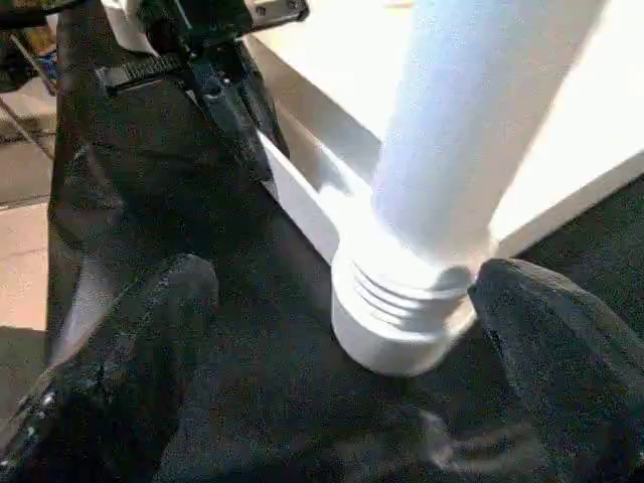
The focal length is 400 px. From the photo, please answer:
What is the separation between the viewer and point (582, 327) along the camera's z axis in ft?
0.222

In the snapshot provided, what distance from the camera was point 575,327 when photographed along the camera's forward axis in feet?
0.222

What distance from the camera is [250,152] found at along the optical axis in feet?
0.699
